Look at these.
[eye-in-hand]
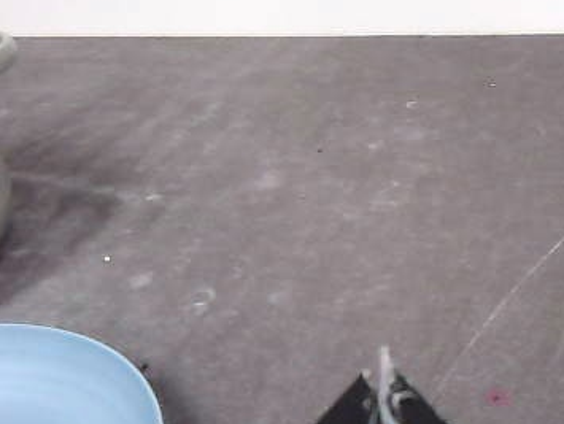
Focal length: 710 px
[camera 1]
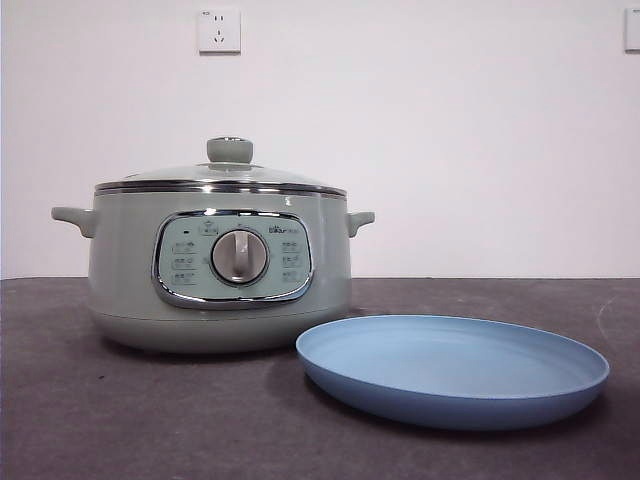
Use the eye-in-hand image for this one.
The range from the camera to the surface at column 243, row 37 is 0.81 m.
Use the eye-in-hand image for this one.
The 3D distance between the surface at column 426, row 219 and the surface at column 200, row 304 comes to 0.14 m.
